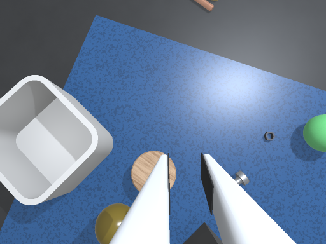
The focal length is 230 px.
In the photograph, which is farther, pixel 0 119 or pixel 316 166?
pixel 316 166

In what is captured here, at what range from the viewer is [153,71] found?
275 millimetres

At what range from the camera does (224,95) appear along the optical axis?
269 millimetres

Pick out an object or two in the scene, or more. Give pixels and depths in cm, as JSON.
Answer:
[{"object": "bin", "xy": [47, 141], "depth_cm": 26.0}, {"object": "nut", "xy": [271, 134], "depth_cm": 25.9}, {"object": "ball", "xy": [109, 222], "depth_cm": 21.0}, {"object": "cylinder", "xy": [146, 167], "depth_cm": 23.2}]

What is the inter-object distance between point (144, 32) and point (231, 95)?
0.132 metres

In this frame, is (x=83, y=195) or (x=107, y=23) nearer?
(x=83, y=195)

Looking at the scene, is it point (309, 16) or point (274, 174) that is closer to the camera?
point (274, 174)

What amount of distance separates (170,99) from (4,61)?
20.9 centimetres

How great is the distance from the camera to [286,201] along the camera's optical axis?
250mm

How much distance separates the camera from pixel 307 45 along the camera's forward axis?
278mm

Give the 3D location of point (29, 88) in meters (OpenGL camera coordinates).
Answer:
(-0.129, 0.032, -0.219)

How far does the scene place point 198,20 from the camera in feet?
0.934

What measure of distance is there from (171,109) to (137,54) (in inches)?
3.15

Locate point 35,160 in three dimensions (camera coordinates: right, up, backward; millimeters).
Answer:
(-143, -44, -256)

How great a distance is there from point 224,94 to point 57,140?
200mm

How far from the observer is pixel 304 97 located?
0.879 feet

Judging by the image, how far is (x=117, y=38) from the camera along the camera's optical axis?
282 millimetres

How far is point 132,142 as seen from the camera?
262mm
